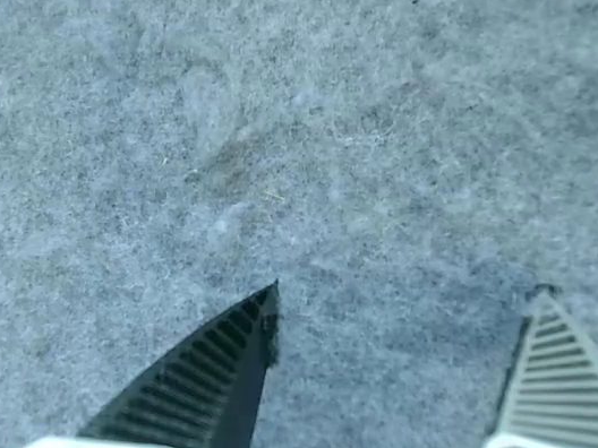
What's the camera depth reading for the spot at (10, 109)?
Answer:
Around 0.176 m.
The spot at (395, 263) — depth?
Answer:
The camera is 0.131 m from the spot at (395, 263).
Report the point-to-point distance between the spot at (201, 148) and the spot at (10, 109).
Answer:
I get 0.077 m.
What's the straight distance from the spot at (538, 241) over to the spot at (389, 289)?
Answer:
Around 0.037 m.
